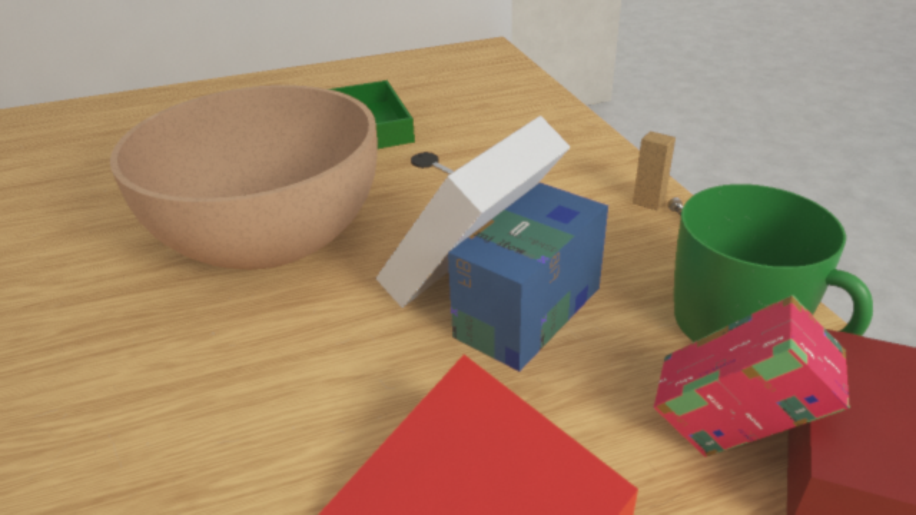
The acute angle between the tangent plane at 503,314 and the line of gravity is 0 deg.
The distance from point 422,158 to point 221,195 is 185 millimetres.
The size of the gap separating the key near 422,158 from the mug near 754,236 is 237 millimetres.
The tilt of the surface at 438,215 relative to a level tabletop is 90 deg.
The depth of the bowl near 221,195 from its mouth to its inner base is 79 millimetres.
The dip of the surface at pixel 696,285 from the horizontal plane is 86 deg.
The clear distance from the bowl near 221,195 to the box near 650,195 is 207 millimetres.
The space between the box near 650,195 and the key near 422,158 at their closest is 162 millimetres.
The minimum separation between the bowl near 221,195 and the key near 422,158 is 75 millimetres.
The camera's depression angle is 36 deg.
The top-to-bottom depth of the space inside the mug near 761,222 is 73 millimetres.
